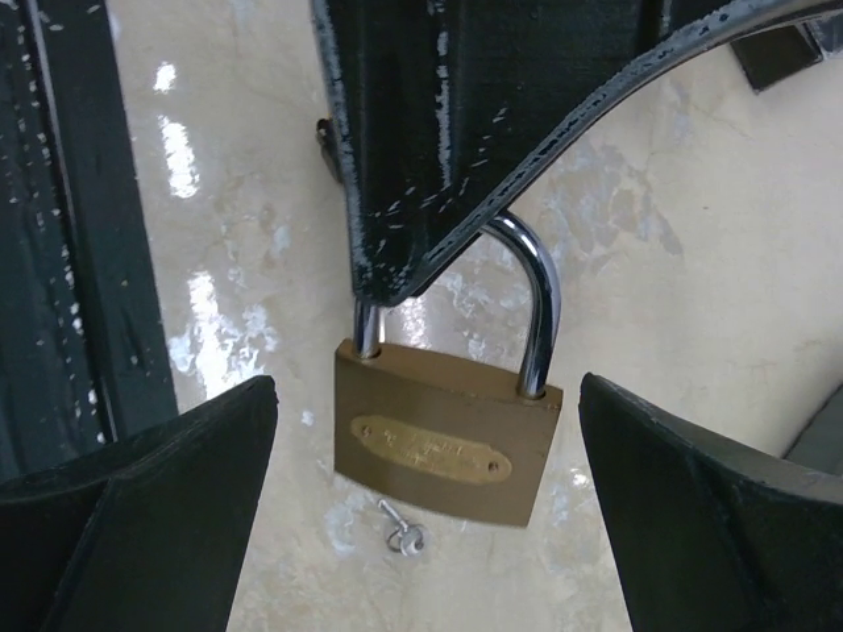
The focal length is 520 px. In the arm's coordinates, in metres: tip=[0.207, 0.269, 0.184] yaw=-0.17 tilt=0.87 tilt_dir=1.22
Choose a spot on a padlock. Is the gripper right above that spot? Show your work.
Padlock: pixel (445, 433)
Where the gripper would land: (426, 386)
Gap right in the image ≈ 0.001 m
Gap up in the image ≈ -0.009 m
Image right, in the arm's axes = (cos(yaw), sin(yaw)) = (cos(-0.17), sin(-0.17)) = (0.986, -0.169)
Image up, in the arm's axes = (-sin(yaw), cos(yaw)) = (0.169, 0.986)
Move = gap right · image right + gap up · image up = 0.001 · (0.986, -0.169) + (-0.009) · (0.169, 0.986) = (-0.001, -0.009) m
Target = tip + move = (0.207, 0.269) + (-0.001, -0.009) = (0.206, 0.260) m
Length of the move = √((-0.001)² + (-0.009)²) = 0.009 m
Lined up (within 0.02 m)? 0.009 < 0.02, so yes
